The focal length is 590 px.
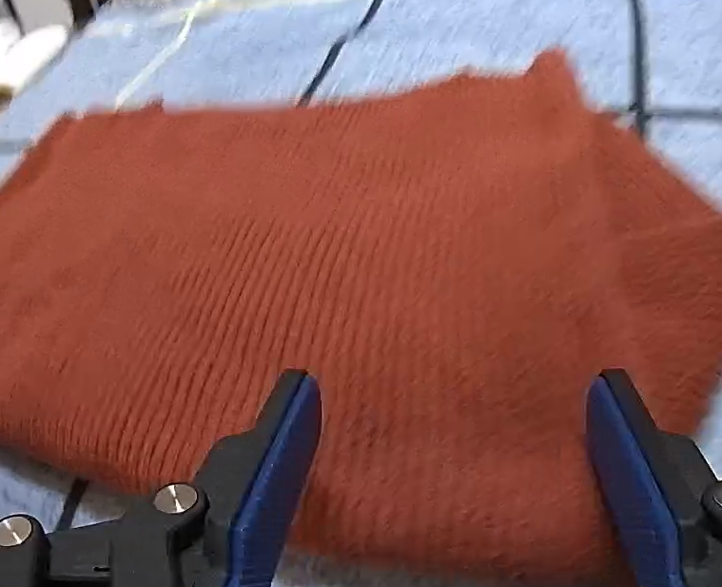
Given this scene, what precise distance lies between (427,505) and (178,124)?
0.770 ft

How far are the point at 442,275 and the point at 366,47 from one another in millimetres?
190

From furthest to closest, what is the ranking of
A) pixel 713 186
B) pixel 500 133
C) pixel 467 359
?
1. pixel 500 133
2. pixel 713 186
3. pixel 467 359

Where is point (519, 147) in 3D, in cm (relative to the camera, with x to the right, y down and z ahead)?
(5.5, -5.1, 19.4)

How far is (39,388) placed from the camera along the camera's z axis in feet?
0.588

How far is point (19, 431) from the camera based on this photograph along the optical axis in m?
0.176

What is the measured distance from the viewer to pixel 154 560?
0.228ft

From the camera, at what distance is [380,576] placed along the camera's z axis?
13.3 centimetres

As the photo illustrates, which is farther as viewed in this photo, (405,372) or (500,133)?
(500,133)

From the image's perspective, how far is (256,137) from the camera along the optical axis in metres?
0.253

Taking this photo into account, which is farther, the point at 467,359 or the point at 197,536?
the point at 467,359

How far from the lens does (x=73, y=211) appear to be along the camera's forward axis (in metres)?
0.254

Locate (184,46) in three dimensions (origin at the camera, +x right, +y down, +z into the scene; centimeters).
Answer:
(-13.6, -17.8, 39.4)

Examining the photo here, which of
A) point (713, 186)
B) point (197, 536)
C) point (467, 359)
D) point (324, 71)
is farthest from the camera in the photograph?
point (324, 71)

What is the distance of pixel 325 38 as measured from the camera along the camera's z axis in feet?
1.075

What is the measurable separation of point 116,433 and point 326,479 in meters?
0.066

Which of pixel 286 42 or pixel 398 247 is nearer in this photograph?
pixel 398 247

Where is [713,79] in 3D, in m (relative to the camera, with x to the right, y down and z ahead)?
(0.154, -0.093, 0.211)

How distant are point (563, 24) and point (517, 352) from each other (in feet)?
0.692

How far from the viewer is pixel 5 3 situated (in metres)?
0.704

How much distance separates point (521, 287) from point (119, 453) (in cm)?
12.5

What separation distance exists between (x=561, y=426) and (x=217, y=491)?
8.4 cm

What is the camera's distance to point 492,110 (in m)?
0.217
